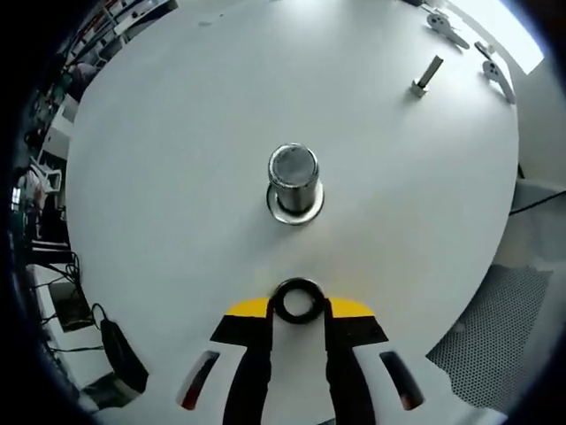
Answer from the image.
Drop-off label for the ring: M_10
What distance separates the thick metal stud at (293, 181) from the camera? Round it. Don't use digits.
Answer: Seven centimetres.
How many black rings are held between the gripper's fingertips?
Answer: There is one black ring between the fingertips.
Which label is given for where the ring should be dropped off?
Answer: M_10
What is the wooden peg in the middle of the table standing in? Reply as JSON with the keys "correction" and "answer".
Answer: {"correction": "The peg looks like metal, not wood.", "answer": "a ring-shaped metal base"}
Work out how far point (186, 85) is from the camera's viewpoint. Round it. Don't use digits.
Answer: Fifteen centimetres.
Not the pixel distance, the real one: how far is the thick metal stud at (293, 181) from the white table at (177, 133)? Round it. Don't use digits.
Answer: Sixteen centimetres.
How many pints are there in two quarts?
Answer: There are four pints in two quarts.
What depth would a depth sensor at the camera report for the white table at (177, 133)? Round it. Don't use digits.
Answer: Fourteen centimetres.
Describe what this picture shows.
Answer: A gripper with yellow-tipped fingers holds a small black ring over a white table, near an upright metal peg, with a small bolt-like part and other items further away.
